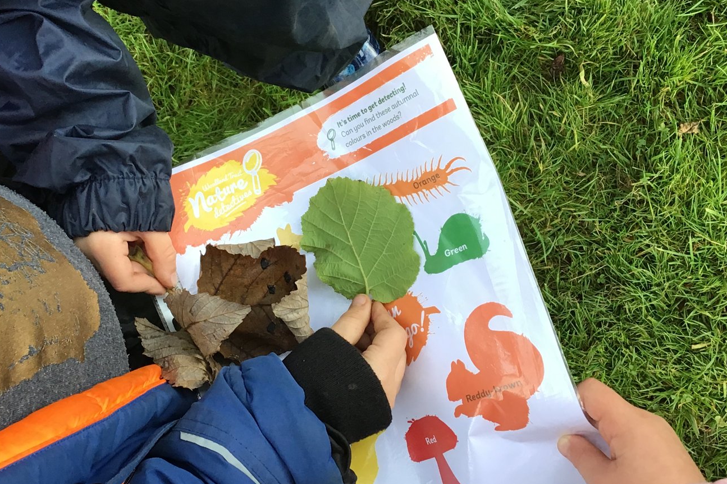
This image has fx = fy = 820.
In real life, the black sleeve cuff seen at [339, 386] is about 6.5 cm long.
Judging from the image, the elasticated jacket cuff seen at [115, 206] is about 7.4 cm long.
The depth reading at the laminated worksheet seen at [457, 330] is 54.5 cm.
